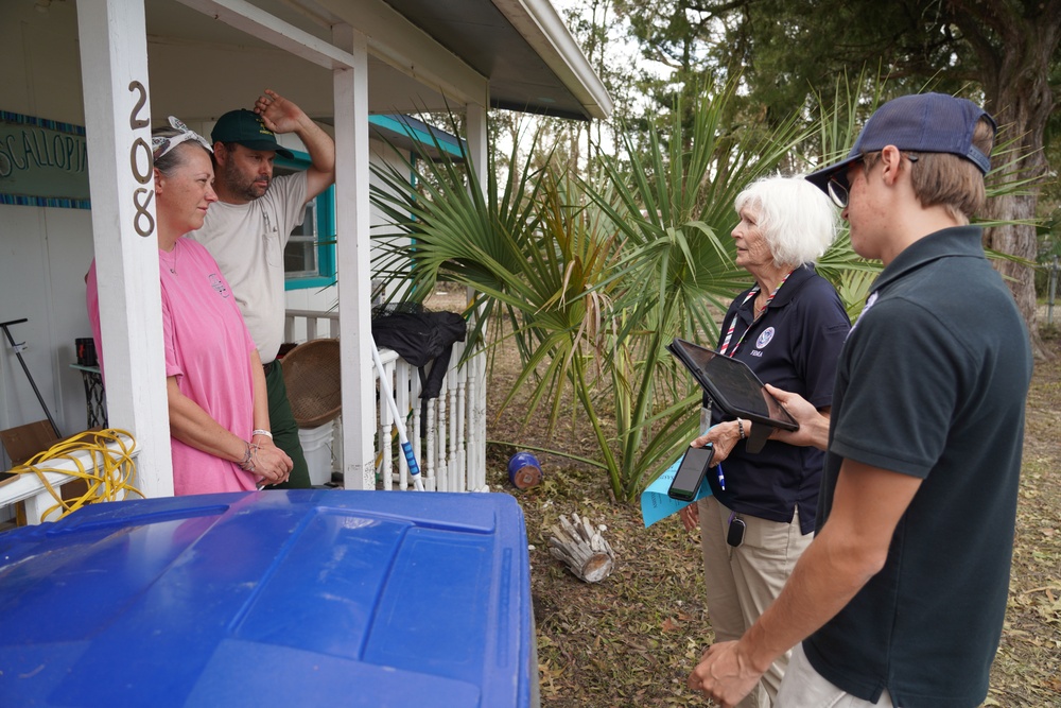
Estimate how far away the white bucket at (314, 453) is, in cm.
405.1
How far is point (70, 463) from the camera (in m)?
1.786
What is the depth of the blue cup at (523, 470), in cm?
540.2
